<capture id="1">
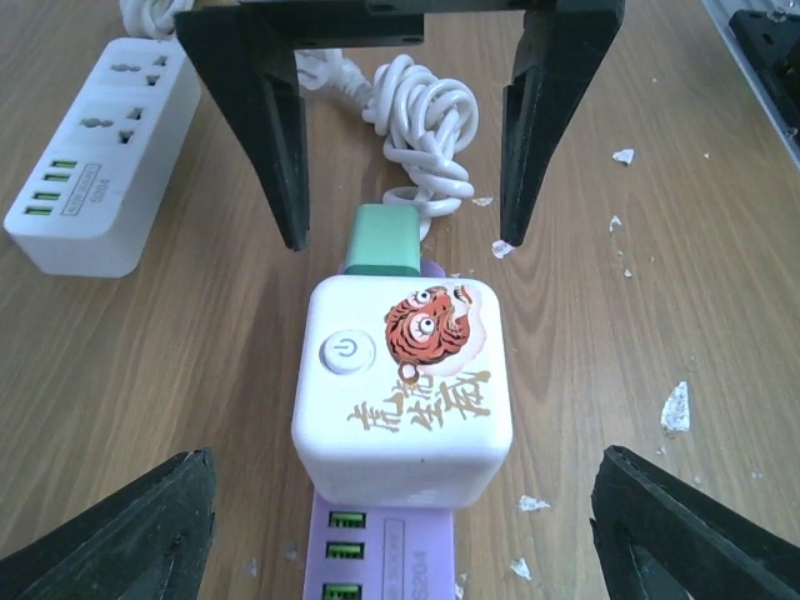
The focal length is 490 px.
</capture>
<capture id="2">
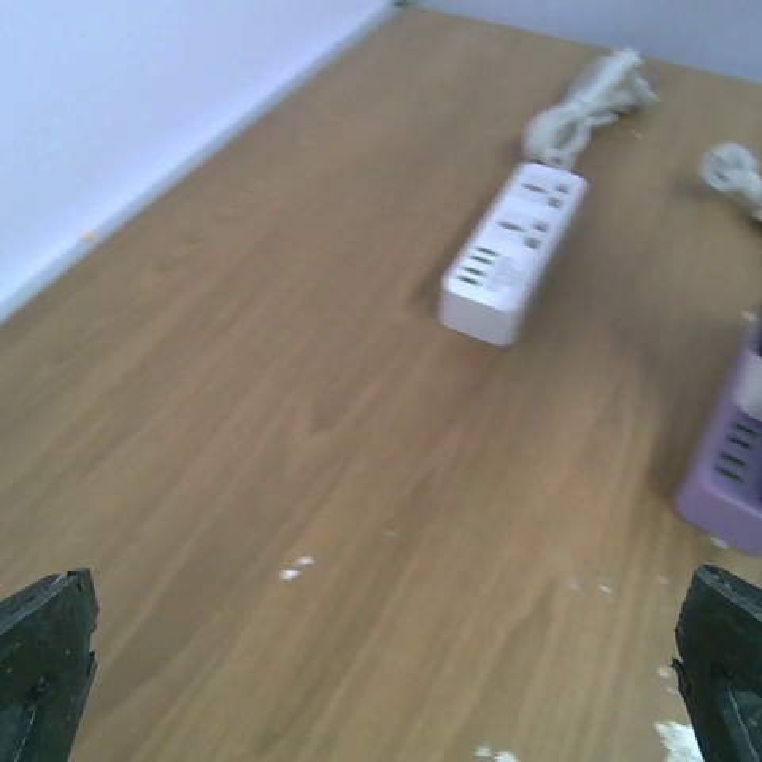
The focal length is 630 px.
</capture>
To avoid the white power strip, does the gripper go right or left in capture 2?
left
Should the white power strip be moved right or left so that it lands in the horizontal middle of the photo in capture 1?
right
